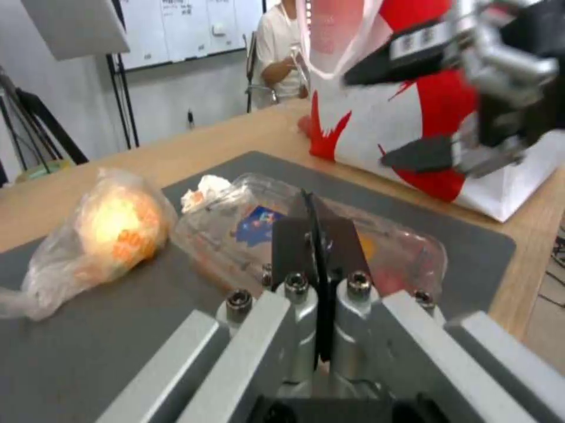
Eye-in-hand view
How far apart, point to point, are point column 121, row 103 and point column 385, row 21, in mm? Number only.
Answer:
2444
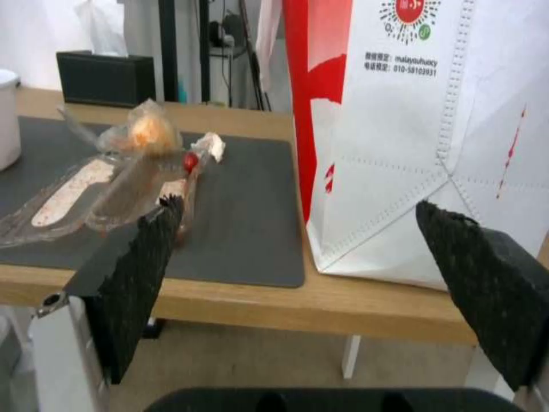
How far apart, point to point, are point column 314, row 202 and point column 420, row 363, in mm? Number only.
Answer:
1215
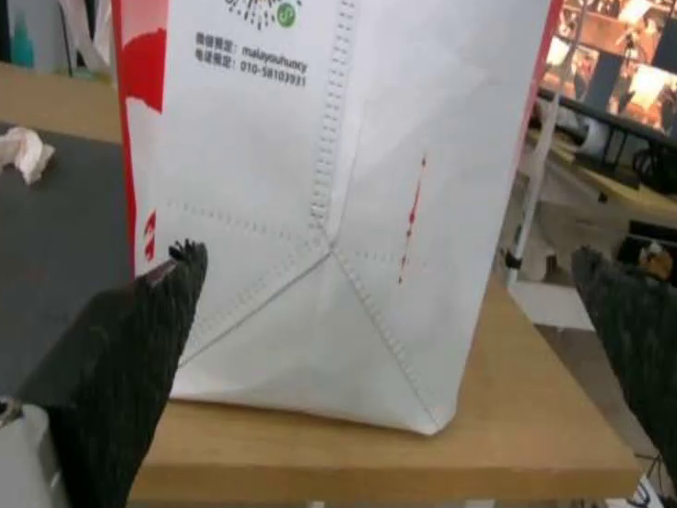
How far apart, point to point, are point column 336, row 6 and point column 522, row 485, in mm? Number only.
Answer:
257
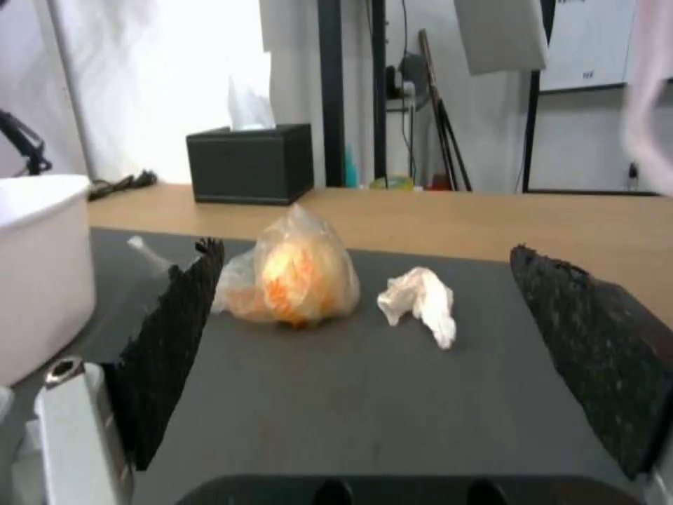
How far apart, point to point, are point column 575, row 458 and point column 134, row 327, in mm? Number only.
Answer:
214
